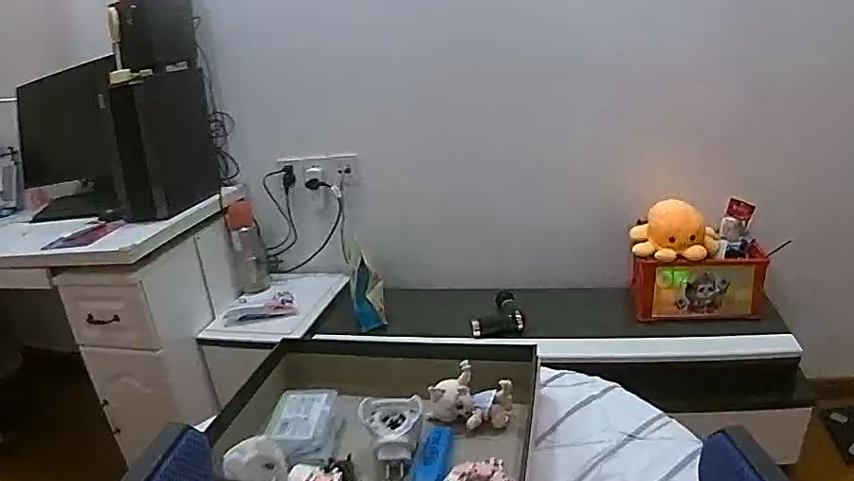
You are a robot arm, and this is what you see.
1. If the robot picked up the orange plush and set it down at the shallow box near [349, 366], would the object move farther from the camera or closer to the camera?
closer
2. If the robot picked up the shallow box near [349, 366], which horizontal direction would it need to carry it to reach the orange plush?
right
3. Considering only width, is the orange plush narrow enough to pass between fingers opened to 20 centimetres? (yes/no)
yes
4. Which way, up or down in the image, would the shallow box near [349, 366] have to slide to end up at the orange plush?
up
